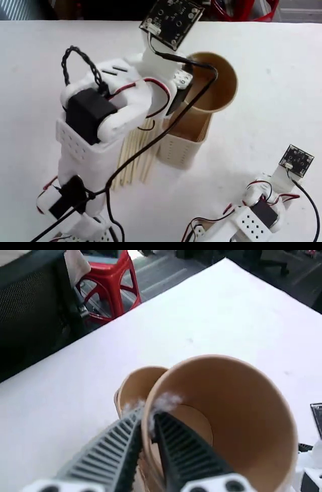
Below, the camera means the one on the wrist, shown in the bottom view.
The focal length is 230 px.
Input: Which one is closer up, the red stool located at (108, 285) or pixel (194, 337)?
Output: pixel (194, 337)
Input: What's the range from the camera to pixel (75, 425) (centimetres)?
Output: 41.7 centimetres
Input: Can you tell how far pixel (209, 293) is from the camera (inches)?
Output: 23.1 inches
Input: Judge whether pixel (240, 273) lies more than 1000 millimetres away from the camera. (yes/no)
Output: no
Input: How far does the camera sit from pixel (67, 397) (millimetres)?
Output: 443 millimetres
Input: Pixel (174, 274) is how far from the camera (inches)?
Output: 70.7 inches
